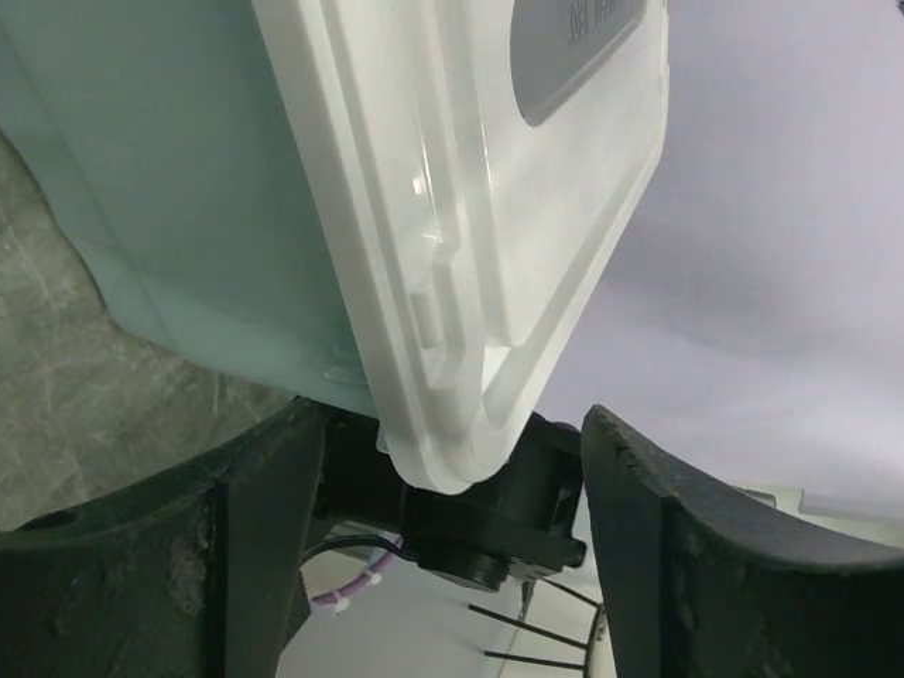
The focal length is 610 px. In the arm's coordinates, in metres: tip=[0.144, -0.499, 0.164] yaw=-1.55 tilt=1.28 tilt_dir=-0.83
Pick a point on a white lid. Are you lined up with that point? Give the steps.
White lid: pixel (475, 201)
Going straight down, the gripper lands at: (38, 355)
Error right in the picture ≈ 0.008 m
Error up in the picture ≈ 0.051 m
Picture right, in the arm's axes = (cos(yaw), sin(yaw)) = (cos(-1.55), sin(-1.55)) = (0.021, -1.000)
Picture up, in the arm's axes = (-sin(yaw), cos(yaw)) = (1.000, 0.021)
Move = error right × picture right + error up × picture up = 0.008 × (0.021, -1.000) + 0.051 × (1.000, 0.021) = (0.051, -0.007) m
Goal = tip + move = (0.144, -0.499) + (0.051, -0.007) = (0.195, -0.506) m
Distance to move = √(0.051² + (-0.007)²) = 0.051 m
Lined up (within 0.02 m)? 0.051 ≥ 0.02, so no
